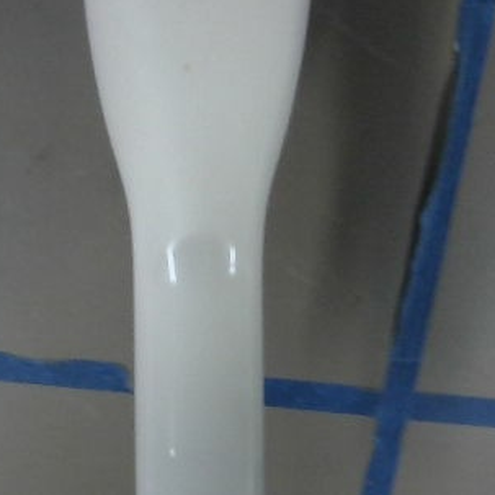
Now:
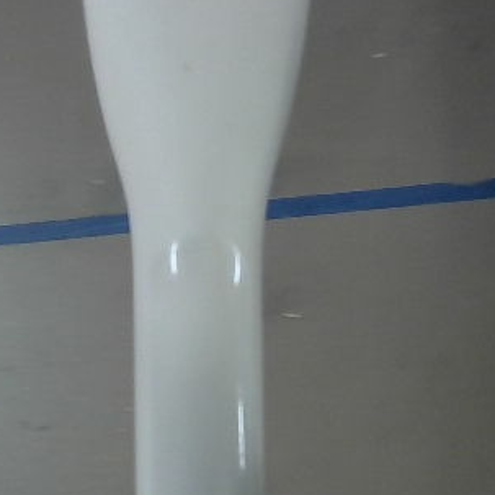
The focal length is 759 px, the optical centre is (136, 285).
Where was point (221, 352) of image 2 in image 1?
moved
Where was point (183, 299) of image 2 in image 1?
moved
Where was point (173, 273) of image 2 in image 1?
moved
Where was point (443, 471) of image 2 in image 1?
out of view
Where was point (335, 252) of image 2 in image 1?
out of view
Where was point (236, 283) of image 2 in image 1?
moved
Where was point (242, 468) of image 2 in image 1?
moved
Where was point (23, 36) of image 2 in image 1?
out of view
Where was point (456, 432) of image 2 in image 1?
out of view
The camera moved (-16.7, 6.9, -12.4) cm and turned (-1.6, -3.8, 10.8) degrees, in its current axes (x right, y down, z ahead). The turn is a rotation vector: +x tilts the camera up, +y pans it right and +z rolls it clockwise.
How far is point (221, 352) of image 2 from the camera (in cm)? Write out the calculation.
Same point in image 1: it moved, so can't triangulate
Depth ≈ 13.4 cm
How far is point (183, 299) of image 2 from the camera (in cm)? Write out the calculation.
Same point in image 1: it moved, so can't triangulate
Depth ≈ 13.4 cm
